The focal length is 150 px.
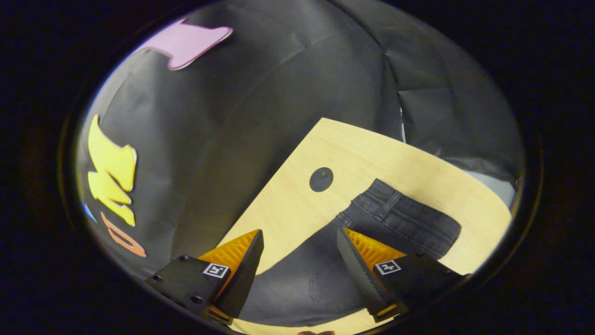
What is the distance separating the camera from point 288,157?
42.2cm

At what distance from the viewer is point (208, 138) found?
27.9cm

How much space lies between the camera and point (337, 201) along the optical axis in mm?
252

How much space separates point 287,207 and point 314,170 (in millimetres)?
112

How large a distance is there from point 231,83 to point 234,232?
0.493 m

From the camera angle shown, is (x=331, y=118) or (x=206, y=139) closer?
(x=206, y=139)

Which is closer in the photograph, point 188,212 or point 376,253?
point 376,253

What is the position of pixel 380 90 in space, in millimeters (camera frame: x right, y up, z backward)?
(296, 331, -408)

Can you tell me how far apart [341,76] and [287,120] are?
0.237m

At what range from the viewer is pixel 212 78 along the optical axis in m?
0.207

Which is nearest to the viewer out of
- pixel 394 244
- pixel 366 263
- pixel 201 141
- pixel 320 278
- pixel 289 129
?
pixel 366 263

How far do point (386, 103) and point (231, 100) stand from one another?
1.826 feet

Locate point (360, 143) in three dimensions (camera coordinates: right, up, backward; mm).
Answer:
(124, 62, -278)

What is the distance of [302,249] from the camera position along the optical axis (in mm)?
243

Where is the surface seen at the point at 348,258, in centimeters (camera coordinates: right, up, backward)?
(4.2, -8.4, -10.2)

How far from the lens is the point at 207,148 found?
0.948ft

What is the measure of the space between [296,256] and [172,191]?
344 millimetres

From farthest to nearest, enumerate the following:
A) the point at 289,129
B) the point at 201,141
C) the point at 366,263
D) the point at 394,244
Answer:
the point at 289,129 > the point at 201,141 > the point at 394,244 > the point at 366,263

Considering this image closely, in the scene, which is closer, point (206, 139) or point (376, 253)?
point (376, 253)

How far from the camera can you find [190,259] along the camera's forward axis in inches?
2.40

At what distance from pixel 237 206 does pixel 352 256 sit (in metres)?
0.421

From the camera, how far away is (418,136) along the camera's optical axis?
59.0 centimetres

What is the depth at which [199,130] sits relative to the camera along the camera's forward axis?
25.6 centimetres
